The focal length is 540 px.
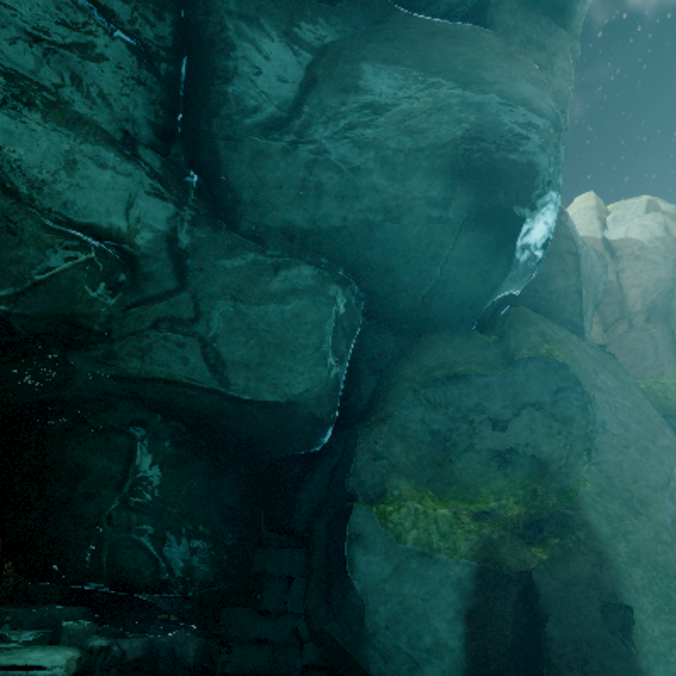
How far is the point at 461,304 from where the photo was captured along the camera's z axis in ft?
24.1

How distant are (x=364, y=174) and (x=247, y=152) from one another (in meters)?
1.30

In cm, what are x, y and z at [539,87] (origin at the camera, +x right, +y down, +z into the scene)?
(232, -286, 689)

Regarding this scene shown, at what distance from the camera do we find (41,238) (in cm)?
506

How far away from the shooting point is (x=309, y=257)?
6628 mm

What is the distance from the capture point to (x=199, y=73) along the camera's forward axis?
6.38m

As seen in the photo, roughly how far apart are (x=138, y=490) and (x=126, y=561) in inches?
32.3

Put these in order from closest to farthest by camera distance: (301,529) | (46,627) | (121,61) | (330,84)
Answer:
(121,61) < (330,84) < (301,529) < (46,627)

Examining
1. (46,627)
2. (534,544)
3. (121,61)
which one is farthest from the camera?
(46,627)

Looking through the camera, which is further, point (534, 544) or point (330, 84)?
point (330, 84)

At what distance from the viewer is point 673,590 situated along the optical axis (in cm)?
477

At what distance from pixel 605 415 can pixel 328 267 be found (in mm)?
3797

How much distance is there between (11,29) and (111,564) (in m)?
5.41

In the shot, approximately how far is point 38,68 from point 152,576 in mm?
5356

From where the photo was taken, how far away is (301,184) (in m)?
6.21

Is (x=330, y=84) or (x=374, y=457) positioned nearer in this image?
(x=374, y=457)

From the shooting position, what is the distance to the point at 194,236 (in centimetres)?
626

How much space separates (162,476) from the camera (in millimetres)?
6262

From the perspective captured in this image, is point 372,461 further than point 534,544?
Yes

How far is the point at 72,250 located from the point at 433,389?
447 centimetres

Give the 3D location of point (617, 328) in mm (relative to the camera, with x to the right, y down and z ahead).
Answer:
(13898, -276, 28177)

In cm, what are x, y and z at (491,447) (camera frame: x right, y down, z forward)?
(185, 136, 656)

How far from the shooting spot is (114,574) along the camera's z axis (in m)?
5.80
